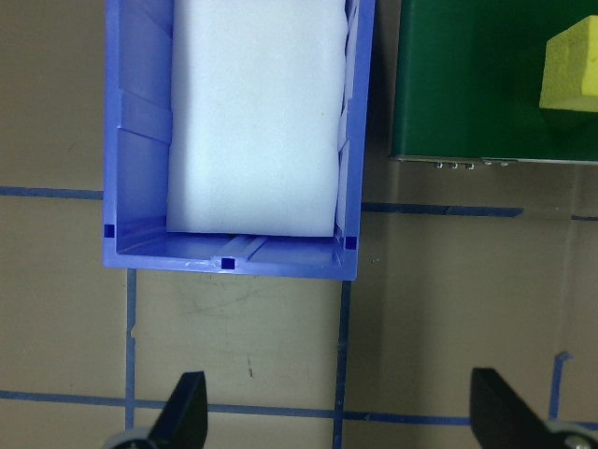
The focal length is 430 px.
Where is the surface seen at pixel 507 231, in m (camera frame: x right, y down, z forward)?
(0.218, 0.007, 0.459)

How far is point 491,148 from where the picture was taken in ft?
1.24

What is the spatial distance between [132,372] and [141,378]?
0.01 m

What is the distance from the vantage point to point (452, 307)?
47.1 cm

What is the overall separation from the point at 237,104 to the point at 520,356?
40.4 cm

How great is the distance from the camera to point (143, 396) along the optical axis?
0.50 metres

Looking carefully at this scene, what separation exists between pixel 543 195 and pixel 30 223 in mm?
559

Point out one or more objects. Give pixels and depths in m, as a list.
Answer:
- bin (140,140): 0.368 m
- block (572,69): 0.325 m

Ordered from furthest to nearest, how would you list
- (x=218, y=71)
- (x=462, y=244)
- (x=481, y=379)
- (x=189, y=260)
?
(x=462, y=244) → (x=218, y=71) → (x=189, y=260) → (x=481, y=379)

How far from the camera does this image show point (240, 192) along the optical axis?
43.1 centimetres

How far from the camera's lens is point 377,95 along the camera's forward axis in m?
0.45

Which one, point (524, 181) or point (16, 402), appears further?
point (16, 402)

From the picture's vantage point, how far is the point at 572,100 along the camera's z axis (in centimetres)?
33.1

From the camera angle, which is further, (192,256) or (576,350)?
(576,350)

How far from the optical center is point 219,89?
1.388 ft

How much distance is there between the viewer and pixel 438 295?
470 millimetres

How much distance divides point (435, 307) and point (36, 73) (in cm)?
50.1

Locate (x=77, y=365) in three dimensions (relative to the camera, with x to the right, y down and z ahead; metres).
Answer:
(-0.261, 0.162, 0.499)
